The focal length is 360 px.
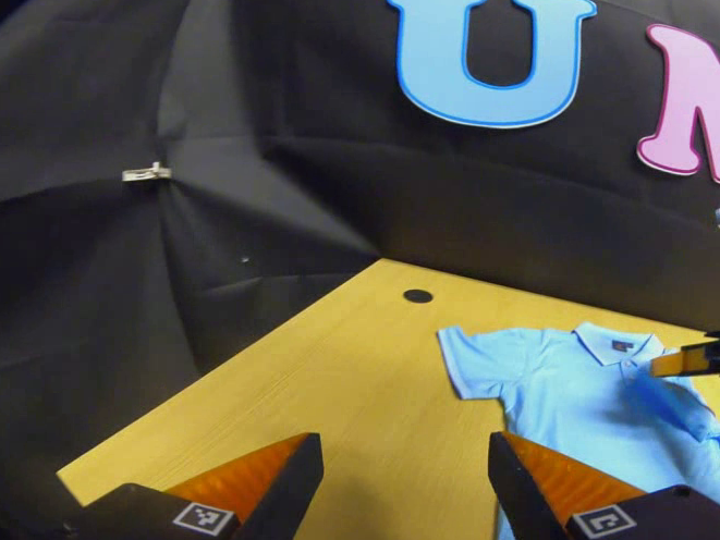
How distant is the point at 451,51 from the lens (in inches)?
16.80

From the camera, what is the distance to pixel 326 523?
20.3cm

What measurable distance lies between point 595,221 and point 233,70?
0.77 metres

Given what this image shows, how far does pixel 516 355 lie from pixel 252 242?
1.835ft

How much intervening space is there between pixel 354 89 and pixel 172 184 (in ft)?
1.31

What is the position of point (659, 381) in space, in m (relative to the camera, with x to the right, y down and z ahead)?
(0.422, 0.181, 0.337)

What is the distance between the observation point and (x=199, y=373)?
71.0 centimetres

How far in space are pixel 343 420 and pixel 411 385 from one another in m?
0.10

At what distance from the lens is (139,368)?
612mm

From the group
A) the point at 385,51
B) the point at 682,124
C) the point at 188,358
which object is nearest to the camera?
the point at 682,124

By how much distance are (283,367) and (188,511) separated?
34.6cm

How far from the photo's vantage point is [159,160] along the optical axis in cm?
57.5

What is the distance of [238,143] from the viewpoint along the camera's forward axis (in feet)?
2.09

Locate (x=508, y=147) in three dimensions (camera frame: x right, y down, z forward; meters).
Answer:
(0.223, -0.221, 0.477)

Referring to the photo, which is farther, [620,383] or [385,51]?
[385,51]

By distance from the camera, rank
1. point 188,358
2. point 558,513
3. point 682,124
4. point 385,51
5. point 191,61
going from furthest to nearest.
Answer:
point 188,358 > point 191,61 > point 385,51 > point 682,124 > point 558,513

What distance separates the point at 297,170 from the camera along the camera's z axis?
0.67 m

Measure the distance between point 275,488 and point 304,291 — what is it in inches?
26.98

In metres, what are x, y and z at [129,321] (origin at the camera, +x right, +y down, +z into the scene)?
(-0.472, 0.109, 0.586)

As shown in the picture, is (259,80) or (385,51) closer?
(385,51)

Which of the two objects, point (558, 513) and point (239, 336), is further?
point (239, 336)

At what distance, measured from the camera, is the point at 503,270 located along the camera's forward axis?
2.005 ft

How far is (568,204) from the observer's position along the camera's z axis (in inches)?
18.87
